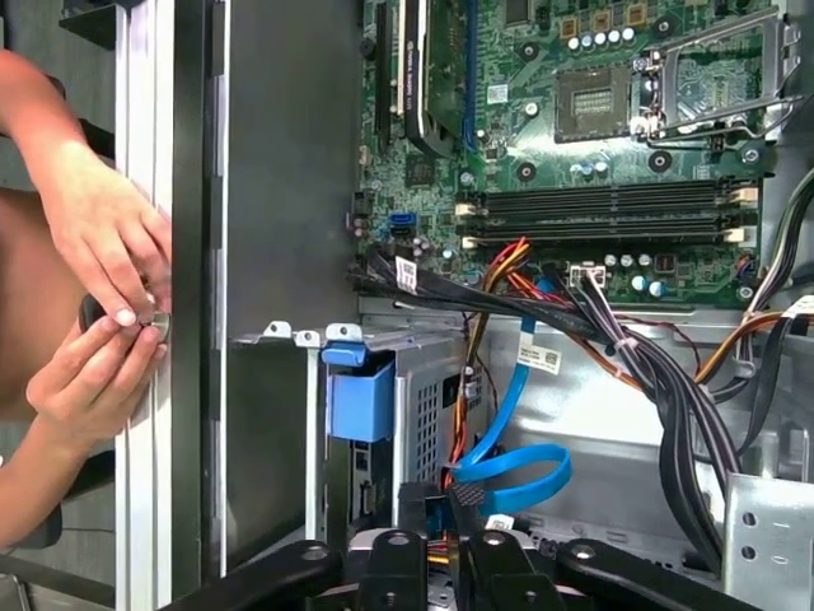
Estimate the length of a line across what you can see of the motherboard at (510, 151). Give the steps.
Real size ~ 24.5 cm
Edge pixels: (361, 150), (771, 154)
Size in the image = sqrt((771 - 361)**2 + (154 - 150)**2) = 410 px
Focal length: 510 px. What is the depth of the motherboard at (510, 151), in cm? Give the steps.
Depth = focal length * real size / size in the image = 510 * 24.5 / 410 = 30.5 cm
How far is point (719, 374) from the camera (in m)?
0.264
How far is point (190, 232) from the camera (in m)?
0.220
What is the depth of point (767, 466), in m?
0.205
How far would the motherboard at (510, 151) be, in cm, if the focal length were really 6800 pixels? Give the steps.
Depth = focal length * real size / size in the image = 6800 * 24.5 / 410 = 406.3 cm
